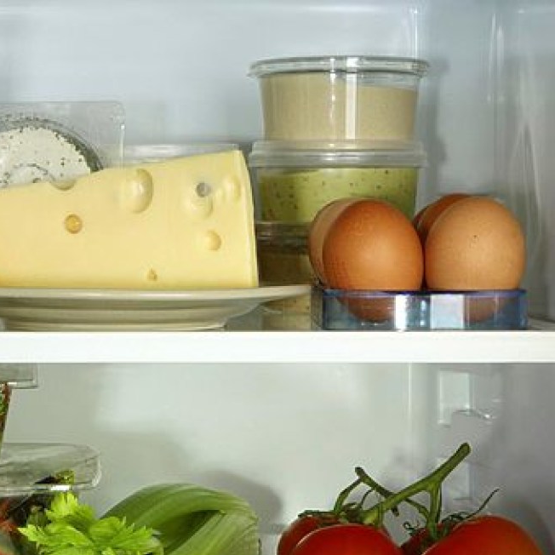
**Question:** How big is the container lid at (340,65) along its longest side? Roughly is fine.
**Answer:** 89 millimetres

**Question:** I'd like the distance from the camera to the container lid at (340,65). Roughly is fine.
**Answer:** 1197 millimetres

